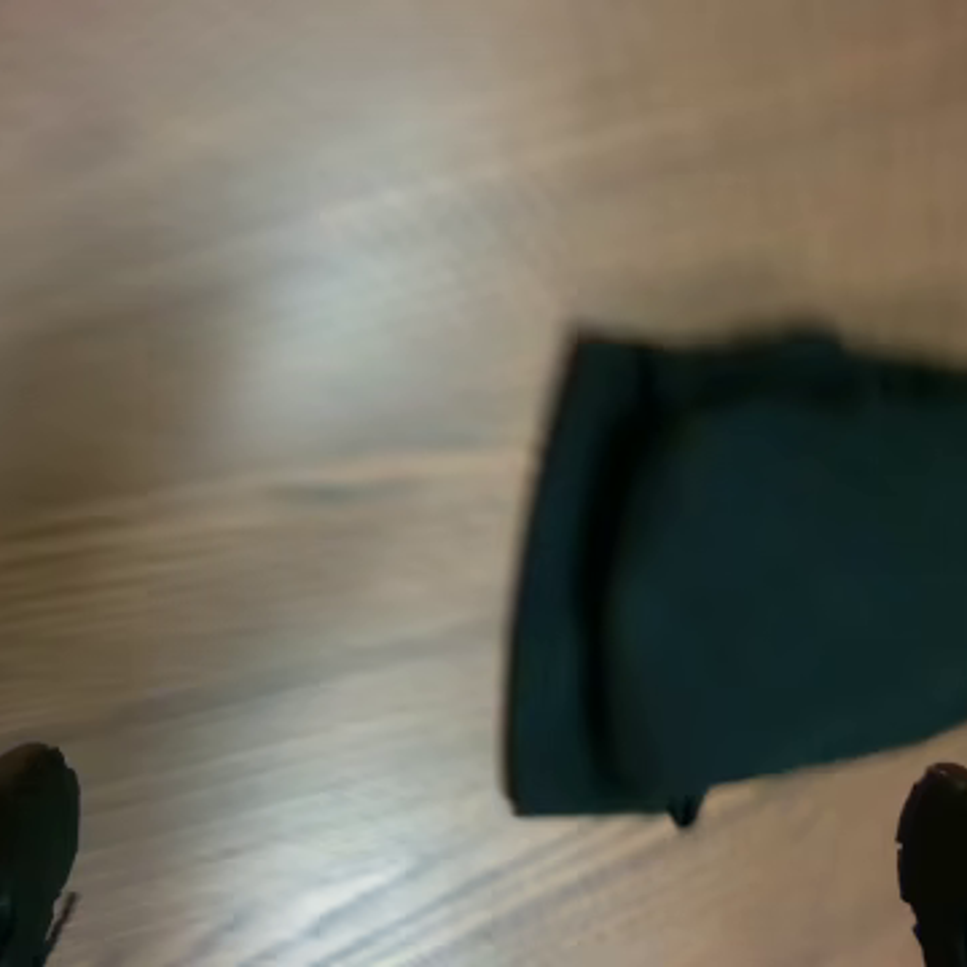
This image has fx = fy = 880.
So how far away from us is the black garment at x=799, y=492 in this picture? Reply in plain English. That's 33.0 cm.
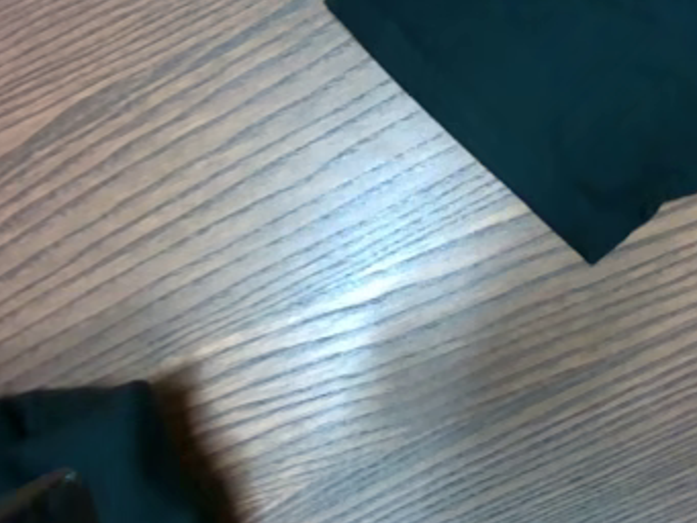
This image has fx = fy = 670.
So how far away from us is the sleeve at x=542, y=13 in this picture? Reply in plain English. That's 27.1 cm.
